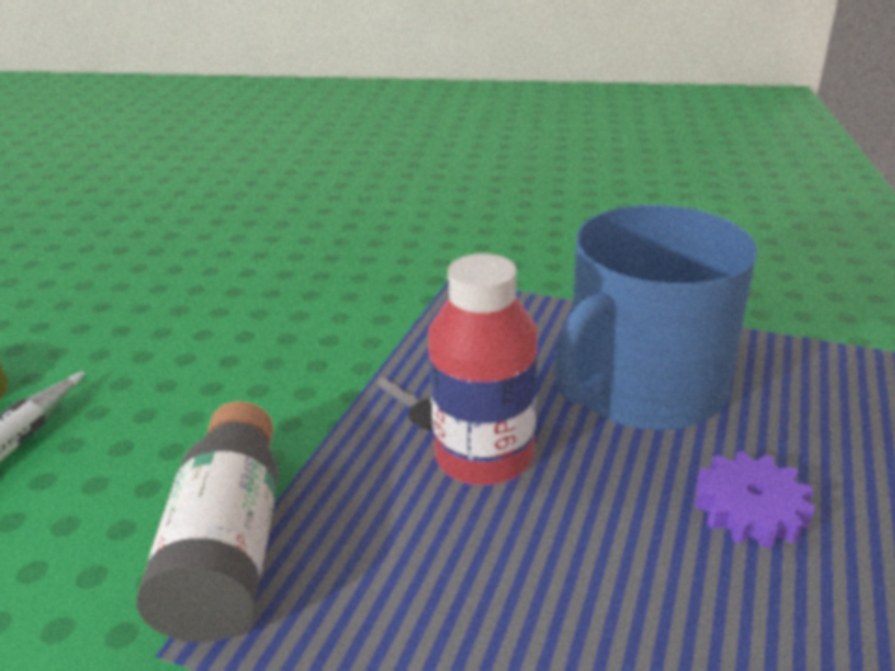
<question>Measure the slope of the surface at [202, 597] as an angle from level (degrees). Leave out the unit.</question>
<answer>90</answer>
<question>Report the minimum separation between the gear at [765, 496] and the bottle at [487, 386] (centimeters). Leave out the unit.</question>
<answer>8</answer>
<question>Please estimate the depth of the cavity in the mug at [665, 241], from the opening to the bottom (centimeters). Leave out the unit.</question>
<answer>9</answer>
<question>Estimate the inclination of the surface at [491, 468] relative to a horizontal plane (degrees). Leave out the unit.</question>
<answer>90</answer>
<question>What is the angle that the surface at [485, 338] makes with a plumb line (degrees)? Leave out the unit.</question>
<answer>31</answer>
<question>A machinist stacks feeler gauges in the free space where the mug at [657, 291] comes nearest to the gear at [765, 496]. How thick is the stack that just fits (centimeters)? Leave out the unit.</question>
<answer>3</answer>
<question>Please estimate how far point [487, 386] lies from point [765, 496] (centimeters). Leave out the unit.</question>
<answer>14</answer>
